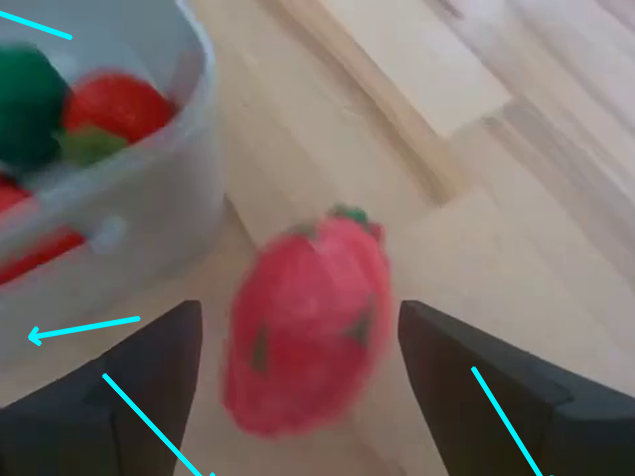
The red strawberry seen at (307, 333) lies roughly 0.005 m from the fingertips.
